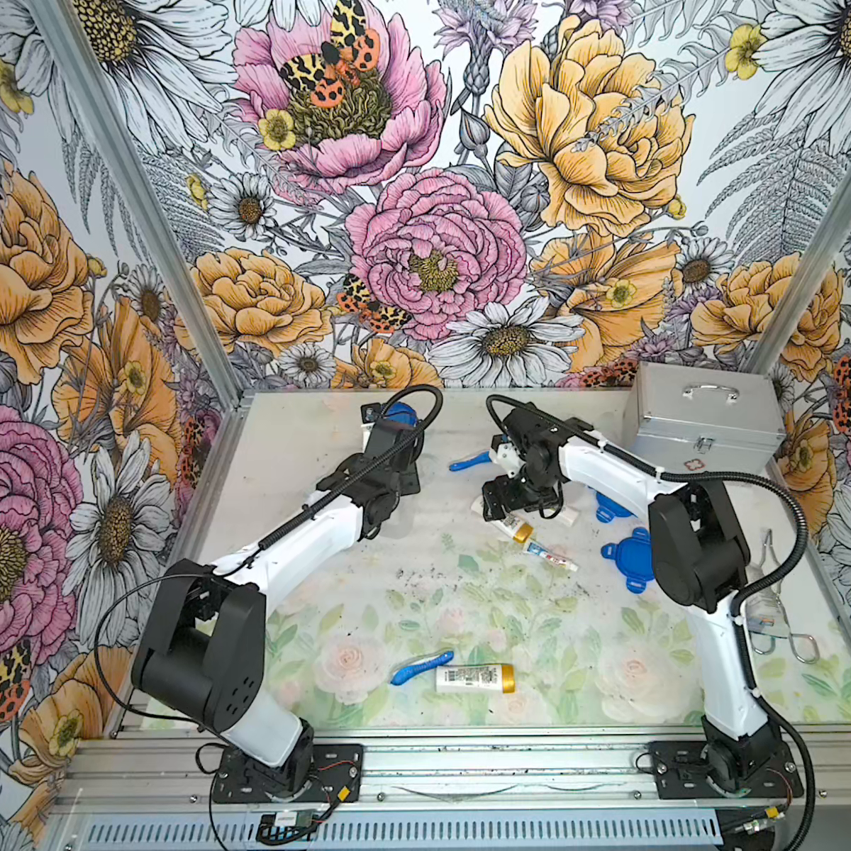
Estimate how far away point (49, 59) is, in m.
0.734
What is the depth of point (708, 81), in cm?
81.1
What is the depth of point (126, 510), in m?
0.892
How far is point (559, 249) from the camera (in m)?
1.013
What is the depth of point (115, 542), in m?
0.865
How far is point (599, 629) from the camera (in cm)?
89.0
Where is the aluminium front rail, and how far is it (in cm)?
(558, 796), 74.6 cm
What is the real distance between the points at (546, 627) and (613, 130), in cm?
80.8
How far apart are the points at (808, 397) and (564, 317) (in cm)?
50.5
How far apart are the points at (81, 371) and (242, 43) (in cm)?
52.5
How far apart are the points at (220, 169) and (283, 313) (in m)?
0.294
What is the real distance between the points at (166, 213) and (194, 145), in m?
0.147
